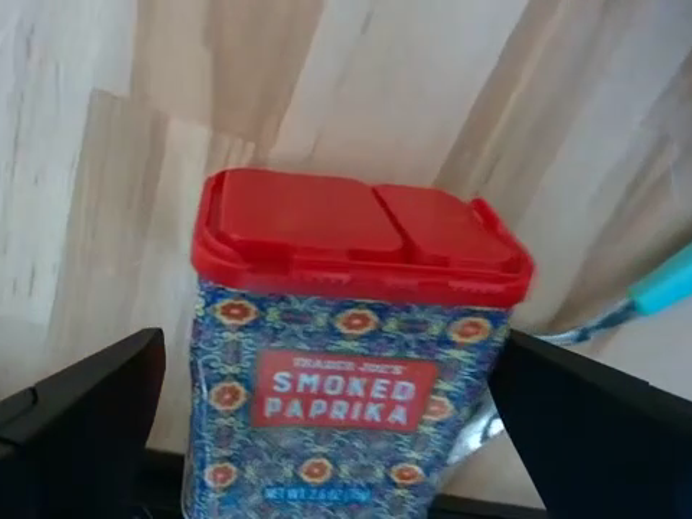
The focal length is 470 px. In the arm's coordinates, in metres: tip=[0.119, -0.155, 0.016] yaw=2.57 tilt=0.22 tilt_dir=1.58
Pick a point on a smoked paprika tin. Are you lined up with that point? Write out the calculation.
Smoked paprika tin: at (355, 346)
Where the gripper would land: (326, 345)
Error right in the image ≈ 0.001 m
Error up in the image ≈ 0.013 m
Image right, in the arm's axes = (cos(yaw), sin(yaw)) = (cos(2.57), sin(2.57)) = (-0.841, 0.541)
Image up, in the arm's axes = (-sin(yaw), cos(yaw)) = (-0.541, -0.841)
Move = error right × image right + error up × image up = 0.001 × (-0.841, 0.541) + 0.013 × (-0.541, -0.841) = (-0.008, -0.010) m
Target = tip + move = (0.119, -0.155) + (-0.008, -0.010) = (0.111, -0.165) m
Length of the move = √((-0.008)² + (-0.010)²) = 0.013 m
Lined up (within 0.02 m)? 0.013 < 0.02, so yes
